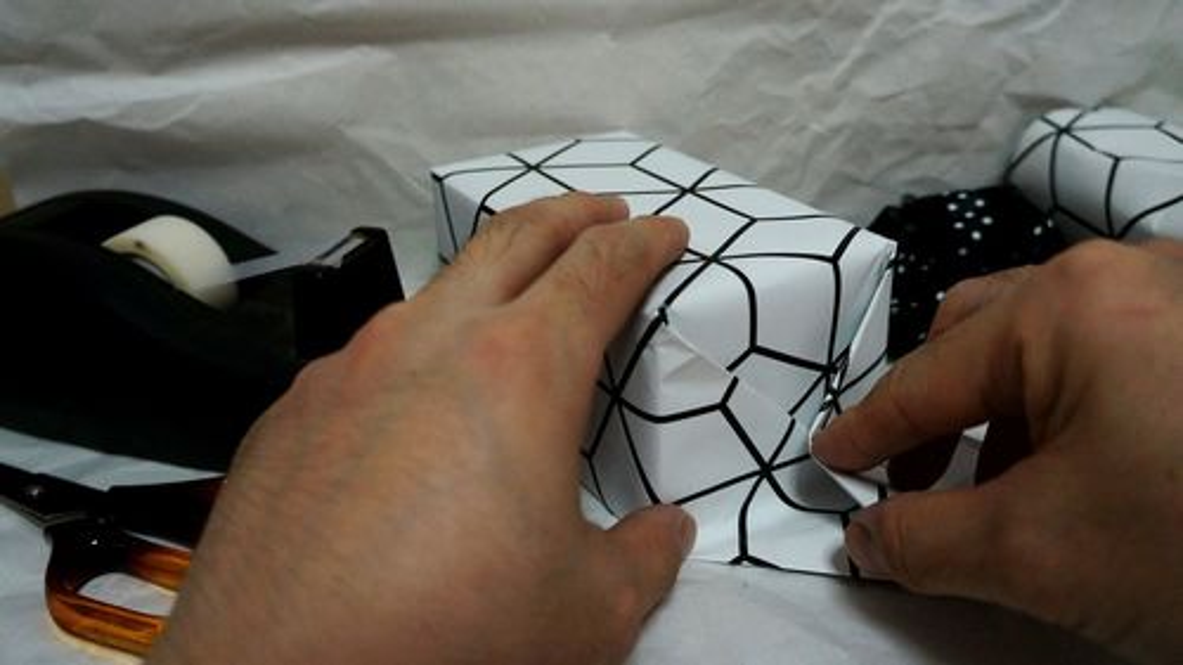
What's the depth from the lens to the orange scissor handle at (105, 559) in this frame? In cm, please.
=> ~44.7 cm
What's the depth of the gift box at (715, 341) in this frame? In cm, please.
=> ~42.8 cm
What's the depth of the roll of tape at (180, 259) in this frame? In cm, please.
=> ~53.4 cm
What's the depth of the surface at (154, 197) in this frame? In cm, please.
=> ~58.6 cm
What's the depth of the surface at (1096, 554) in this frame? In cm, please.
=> ~36.5 cm
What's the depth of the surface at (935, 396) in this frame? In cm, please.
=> ~40.4 cm
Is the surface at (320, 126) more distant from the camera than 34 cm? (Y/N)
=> Y
